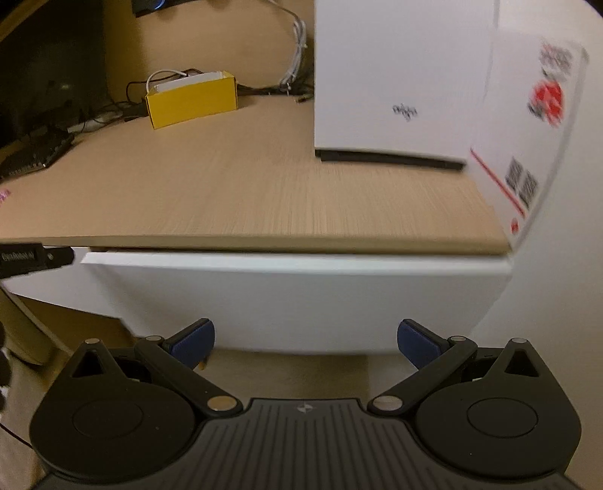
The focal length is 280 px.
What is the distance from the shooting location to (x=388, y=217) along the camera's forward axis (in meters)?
0.257

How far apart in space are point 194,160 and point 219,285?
19.1cm

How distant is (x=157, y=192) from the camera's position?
286 mm

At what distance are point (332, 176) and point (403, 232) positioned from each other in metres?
0.111

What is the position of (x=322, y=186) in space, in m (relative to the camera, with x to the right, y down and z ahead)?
(0.017, -0.079, 0.293)

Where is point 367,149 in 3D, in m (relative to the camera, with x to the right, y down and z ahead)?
(0.075, -0.138, 0.329)

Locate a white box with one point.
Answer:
(400,83)

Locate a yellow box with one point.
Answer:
(192, 100)

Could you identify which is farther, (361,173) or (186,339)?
(361,173)

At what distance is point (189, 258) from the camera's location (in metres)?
0.240

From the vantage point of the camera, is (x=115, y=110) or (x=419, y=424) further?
(x=115, y=110)

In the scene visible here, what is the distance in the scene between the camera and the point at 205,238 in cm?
23.8

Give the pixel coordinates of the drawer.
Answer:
[294, 298]

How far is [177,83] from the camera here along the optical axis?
0.461 m

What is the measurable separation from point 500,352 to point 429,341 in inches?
1.10

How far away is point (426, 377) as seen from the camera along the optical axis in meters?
0.068

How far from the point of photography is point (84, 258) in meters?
0.239

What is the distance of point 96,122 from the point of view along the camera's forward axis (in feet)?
1.544

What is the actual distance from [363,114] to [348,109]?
0.063ft

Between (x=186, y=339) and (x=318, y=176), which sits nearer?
(x=186, y=339)
